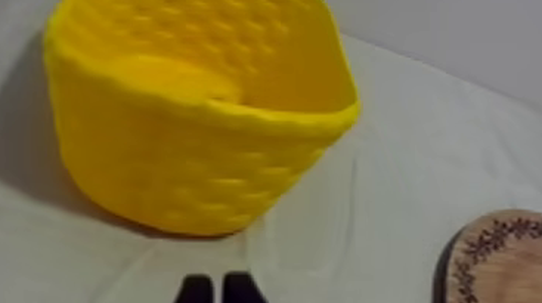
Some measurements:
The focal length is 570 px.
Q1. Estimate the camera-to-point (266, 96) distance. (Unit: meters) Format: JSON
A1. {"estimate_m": 0.496}

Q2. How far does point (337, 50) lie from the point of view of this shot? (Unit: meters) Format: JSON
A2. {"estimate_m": 0.407}

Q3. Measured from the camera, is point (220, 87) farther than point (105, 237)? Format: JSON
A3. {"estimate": true}

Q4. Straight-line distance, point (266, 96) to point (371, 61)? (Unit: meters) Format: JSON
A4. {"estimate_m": 0.254}

